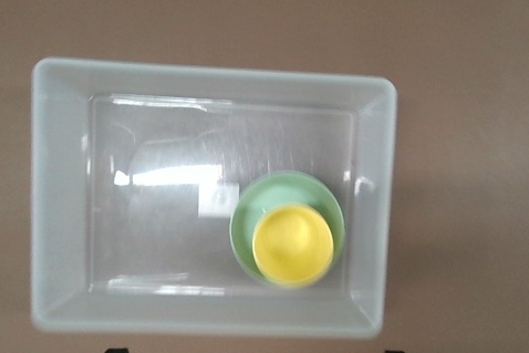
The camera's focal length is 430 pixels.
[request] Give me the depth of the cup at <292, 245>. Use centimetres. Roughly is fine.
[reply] 42 centimetres.
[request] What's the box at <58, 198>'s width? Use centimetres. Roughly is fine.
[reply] 32 centimetres.
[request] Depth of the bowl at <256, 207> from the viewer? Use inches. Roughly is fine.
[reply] 17 inches.
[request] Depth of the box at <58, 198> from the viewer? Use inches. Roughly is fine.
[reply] 16 inches.
